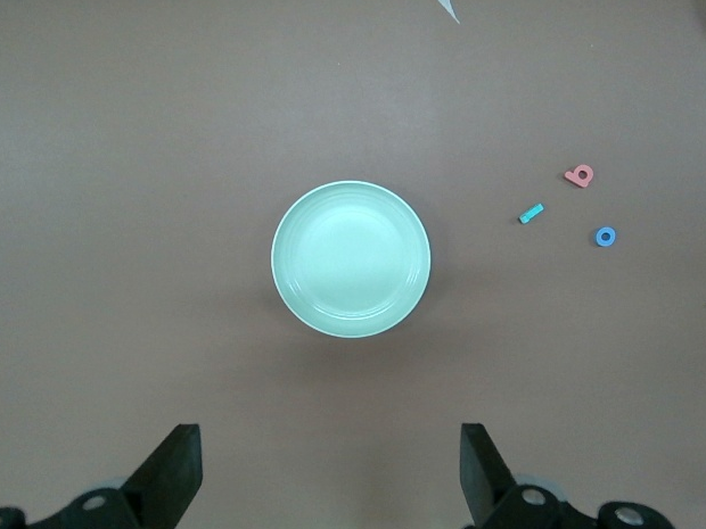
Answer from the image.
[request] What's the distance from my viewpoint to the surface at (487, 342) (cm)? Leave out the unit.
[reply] 58.4
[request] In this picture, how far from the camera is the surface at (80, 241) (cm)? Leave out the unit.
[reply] 57.7
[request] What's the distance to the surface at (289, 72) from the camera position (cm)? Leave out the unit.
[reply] 53.4
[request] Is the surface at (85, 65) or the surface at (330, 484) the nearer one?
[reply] surface at (85, 65)
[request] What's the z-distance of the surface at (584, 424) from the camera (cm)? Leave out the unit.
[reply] 59.9
